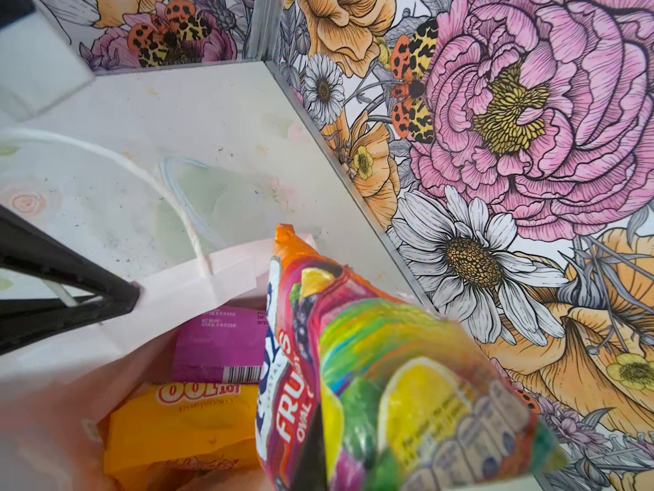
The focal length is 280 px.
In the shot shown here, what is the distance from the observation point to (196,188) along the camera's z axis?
0.479 m

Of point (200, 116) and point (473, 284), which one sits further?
point (200, 116)

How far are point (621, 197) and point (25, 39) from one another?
1.599ft

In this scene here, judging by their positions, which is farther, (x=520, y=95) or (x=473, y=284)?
(x=473, y=284)

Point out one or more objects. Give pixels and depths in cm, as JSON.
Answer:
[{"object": "yellow-orange packet", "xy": [178, 424], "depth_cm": 22.1}, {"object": "purple packet", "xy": [221, 344], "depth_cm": 27.8}]

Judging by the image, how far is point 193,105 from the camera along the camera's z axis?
54.1 centimetres

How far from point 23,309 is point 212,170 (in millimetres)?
392

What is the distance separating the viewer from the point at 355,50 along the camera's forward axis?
0.510m

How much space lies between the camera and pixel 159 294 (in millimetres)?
183

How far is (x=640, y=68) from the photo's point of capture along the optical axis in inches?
10.47

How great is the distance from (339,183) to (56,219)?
0.450 metres

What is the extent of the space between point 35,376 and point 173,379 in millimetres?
109

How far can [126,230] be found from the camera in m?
0.416

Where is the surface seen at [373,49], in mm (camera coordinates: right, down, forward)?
(81, -311, 482)

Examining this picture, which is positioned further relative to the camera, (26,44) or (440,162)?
(440,162)

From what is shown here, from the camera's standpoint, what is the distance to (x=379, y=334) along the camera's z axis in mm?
79

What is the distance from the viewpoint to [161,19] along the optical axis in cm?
53.6

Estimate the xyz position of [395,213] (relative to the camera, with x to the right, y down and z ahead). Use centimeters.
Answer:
(14.7, -6.1, 57.7)
